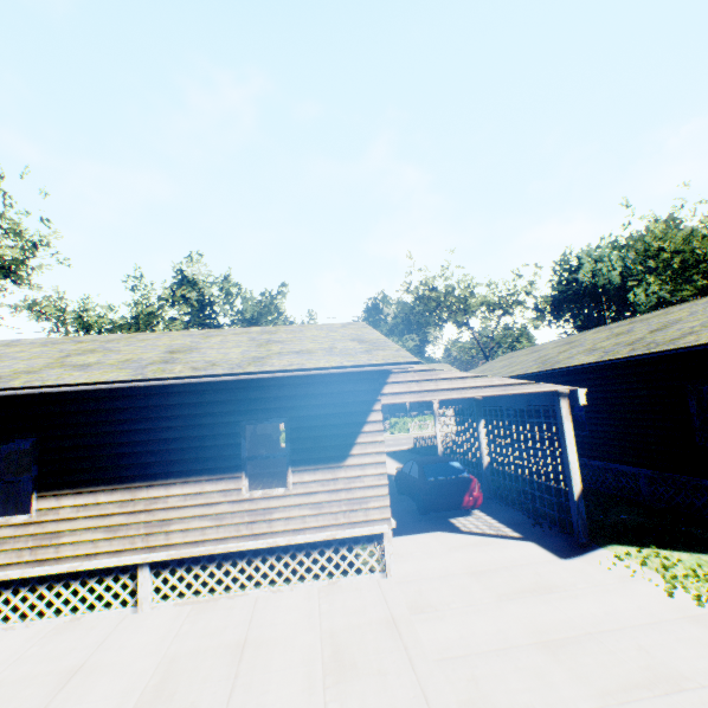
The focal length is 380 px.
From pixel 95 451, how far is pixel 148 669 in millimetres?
4089

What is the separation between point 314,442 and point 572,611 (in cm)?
550

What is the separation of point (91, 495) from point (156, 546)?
1670 millimetres

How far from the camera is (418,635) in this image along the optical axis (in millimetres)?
6055

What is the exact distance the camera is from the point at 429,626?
20.5 ft

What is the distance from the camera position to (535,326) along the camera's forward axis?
47.5m

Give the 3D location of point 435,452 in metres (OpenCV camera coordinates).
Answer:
(5.55, 6.82, 25.89)

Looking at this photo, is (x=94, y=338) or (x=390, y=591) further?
(x=94, y=338)

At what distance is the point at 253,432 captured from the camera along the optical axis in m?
17.8

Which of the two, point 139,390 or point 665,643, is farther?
point 139,390

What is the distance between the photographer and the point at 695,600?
20.9 feet

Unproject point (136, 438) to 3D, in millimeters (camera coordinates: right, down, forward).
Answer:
(-4538, 1787, 7935)

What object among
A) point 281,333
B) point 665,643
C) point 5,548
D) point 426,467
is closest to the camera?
point 665,643

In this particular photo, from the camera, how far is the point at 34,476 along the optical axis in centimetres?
760

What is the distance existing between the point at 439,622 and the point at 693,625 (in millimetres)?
3781

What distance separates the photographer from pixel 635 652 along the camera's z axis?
5260 mm

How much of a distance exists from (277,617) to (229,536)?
1.83 m

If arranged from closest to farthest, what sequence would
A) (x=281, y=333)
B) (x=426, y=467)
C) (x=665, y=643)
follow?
1. (x=665, y=643)
2. (x=281, y=333)
3. (x=426, y=467)

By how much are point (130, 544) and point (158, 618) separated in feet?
4.88

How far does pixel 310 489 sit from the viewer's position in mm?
8193

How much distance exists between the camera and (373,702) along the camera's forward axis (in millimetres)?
4761

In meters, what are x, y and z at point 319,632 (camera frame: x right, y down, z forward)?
(-0.58, 4.68, 6.34)

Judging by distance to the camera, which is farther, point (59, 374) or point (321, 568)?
point (321, 568)
